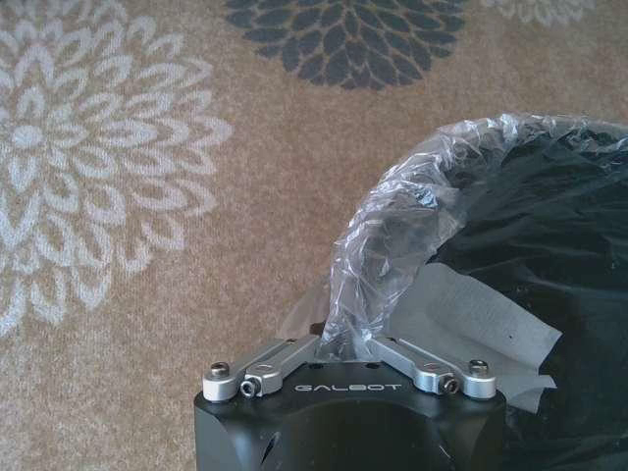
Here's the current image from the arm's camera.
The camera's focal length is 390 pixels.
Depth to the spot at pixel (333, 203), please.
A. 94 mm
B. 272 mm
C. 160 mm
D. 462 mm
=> D.
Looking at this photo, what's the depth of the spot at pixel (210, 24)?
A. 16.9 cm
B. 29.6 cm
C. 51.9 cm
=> C.
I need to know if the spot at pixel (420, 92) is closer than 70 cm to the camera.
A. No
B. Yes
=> B.
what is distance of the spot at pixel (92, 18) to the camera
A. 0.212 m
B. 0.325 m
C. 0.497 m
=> C.
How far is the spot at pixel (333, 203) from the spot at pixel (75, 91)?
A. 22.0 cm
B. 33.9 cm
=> B.
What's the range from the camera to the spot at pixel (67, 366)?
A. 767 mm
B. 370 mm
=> B.
